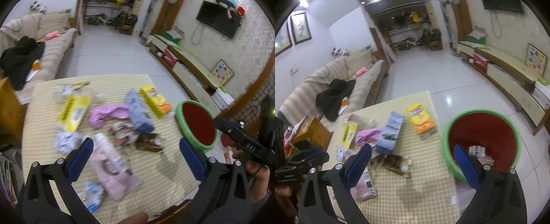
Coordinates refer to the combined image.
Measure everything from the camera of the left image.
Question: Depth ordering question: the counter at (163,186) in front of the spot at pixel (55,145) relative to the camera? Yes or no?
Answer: No.

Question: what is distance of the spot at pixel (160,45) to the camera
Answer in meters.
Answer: Roughly 1.651 m.

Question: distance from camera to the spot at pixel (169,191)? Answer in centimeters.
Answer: Roughly 21.5 cm.

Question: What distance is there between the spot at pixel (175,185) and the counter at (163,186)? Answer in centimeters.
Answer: Roughly 4.0 cm.

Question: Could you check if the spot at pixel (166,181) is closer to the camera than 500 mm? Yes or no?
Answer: Yes.

